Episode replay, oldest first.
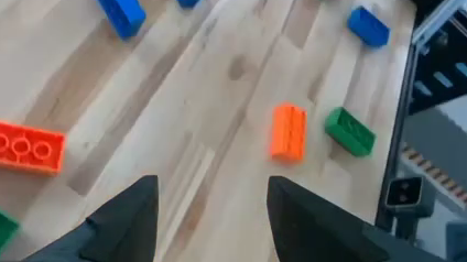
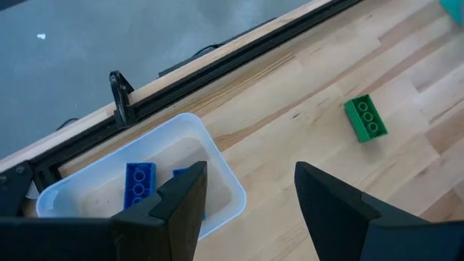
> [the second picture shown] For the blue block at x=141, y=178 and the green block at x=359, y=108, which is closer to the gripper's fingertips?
the blue block
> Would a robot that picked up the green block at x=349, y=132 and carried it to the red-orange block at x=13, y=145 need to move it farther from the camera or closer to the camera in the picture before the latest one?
closer
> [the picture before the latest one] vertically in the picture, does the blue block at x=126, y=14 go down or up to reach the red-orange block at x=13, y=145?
down
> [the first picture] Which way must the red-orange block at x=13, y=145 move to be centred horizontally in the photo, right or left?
right
